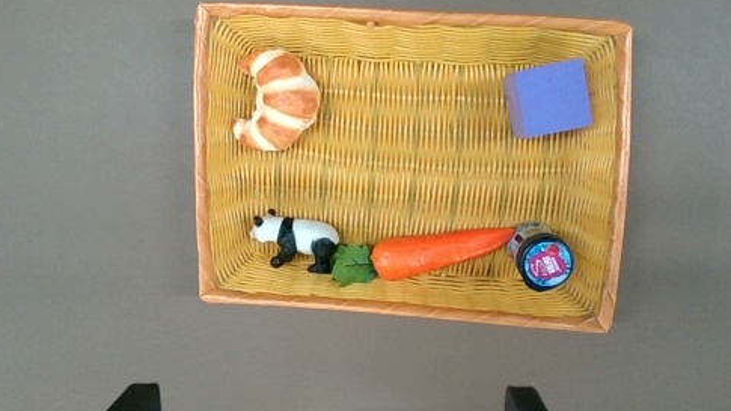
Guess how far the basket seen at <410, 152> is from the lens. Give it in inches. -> 23.5 in.
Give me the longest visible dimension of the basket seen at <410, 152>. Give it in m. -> 0.399 m.
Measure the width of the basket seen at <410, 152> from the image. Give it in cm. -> 28.0 cm.
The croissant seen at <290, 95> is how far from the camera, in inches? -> 21.8 in.
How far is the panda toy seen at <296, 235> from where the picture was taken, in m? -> 0.587 m.
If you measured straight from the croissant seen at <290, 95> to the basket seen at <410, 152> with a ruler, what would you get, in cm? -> 13.5 cm.
